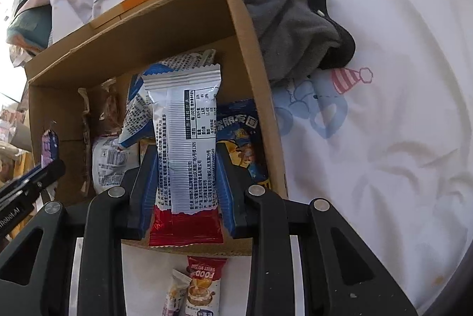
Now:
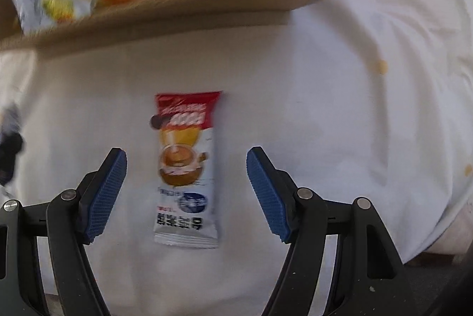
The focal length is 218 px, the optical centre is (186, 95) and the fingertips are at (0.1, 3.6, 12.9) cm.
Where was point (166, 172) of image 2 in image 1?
[191, 298]
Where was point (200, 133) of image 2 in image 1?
[211, 282]
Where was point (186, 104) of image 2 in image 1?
[205, 266]
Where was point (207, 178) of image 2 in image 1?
[214, 303]
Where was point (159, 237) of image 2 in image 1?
out of view
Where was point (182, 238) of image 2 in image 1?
out of view
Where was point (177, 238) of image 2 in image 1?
out of view
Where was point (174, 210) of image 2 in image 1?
out of view
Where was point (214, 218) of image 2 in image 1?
out of view
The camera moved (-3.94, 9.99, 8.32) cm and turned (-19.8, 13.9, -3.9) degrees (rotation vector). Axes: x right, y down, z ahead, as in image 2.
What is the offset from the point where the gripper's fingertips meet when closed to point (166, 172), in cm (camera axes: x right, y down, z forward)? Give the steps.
Same point in image 1: (191, 298)
Lens distortion: significant, but it mostly cancels in the depth
With the camera's turn undone = (191, 298) rotated by (19.8, -13.9, 3.9) degrees = (132, 190)
Disparity in x = 132 - 166 = -34 px
Pixels from centre = 132 - 186 = -54 px
Depth = (focal length · move right - pixels from centre · move ahead) / disparity = (218 · (-3.94) - (-54) · 8.32) / (-34) = (-858.92 - (-449.28)) / (-34) = -409.64 / (-34) = 12.0 cm
Right of the camera ≈ -1.1 cm
Down from the camera ≈ 4.5 cm
Offset = (right, down, depth) - fingertips = (-1.1, 4.5, 12.0) - (0.1, 3.6, 12.9) = (-1.2, 0.9, -0.9) cm
Would the fingertips close on that exact spot? yes
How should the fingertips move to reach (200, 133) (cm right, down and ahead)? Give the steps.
Same point in image 1: (211, 282)
Lens distortion: too large to triangulate
Estimated depth ≈ 12.8 cm
Right of the camera = (x - centre x) · depth / focal length = (200 - 186) · 12.8 / 218 = 0.8 cm
Down from the camera = (y - centre y) · depth / focal length = (133 - 95) · 12.8 / 218 = 2.2 cm
Offset = (right, down, depth) - fingertips = (0.8, 2.2, 12.8) - (0.1, 3.6, 12.9) = (0.7, -1.4, -0.1) cm
Would the fingertips close on that exact spot? maybe
